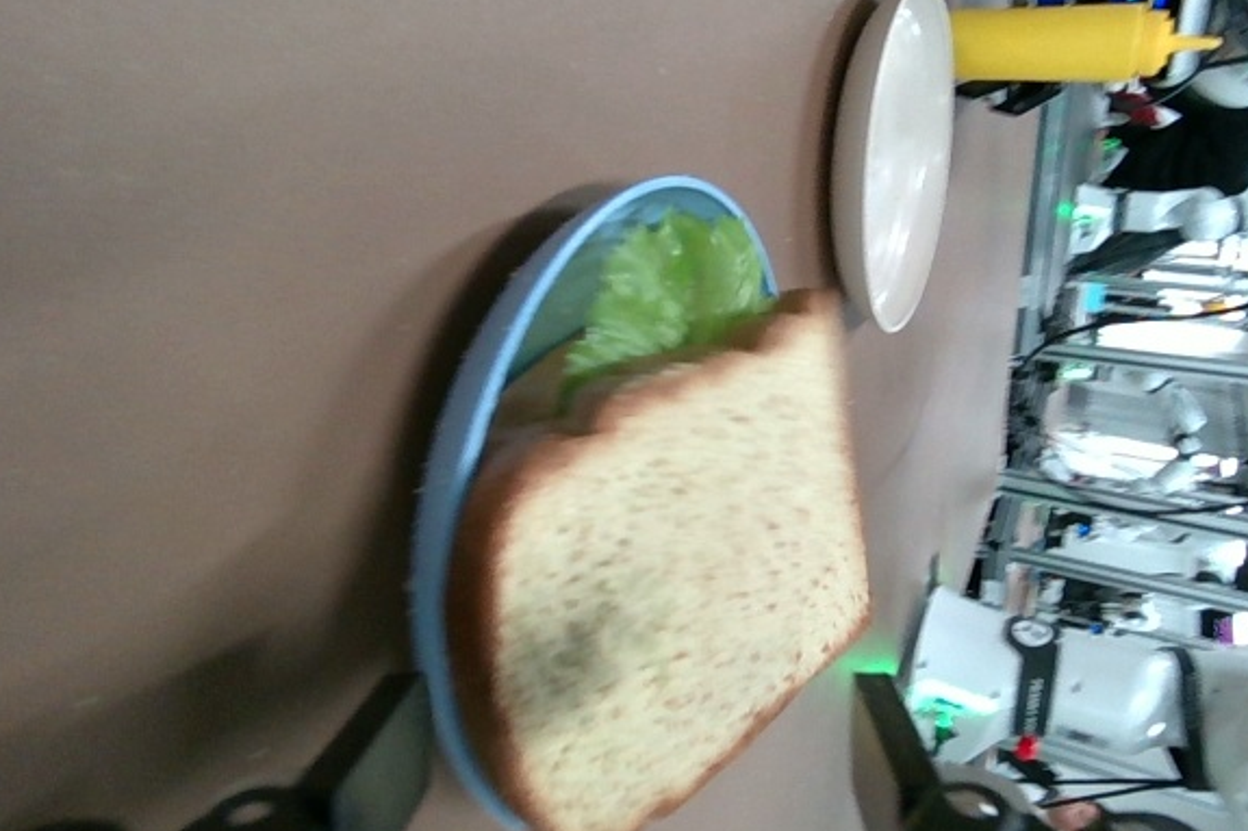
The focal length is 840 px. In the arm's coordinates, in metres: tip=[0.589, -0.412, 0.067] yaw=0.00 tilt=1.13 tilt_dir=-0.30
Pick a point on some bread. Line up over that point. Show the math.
Bread: pixel (678, 589)
Spot straight below the gripper: (520, 657)
Offset right in the image ≈ 0.048 m
Offset up in the image ≈ -0.009 m (as if seen from straight overhead; perspective puts the point's pixel above the landing spot)
Image right, in the arm's axes = (cos(yaw), sin(yaw)) = (cos(0.00), sin(0.00)) = (1.000, 0.000)
Image up, in the arm's axes = (-sin(yaw), cos(yaw)) = (0.000, 1.000)
Move = offset right × image right + offset up × image up = 0.048 × (1.000, 0.000) + (-0.009) × (0.000, 1.000) = (0.048, -0.009) m
Goal = tip + move = (0.589, -0.412) + (0.048, -0.009) = (0.637, -0.421) m
Length of the move = √(0.048² + (-0.009)²) = 0.049 m
Lined up already (within 0.02 m)? 0.049 ≥ 0.02, so no
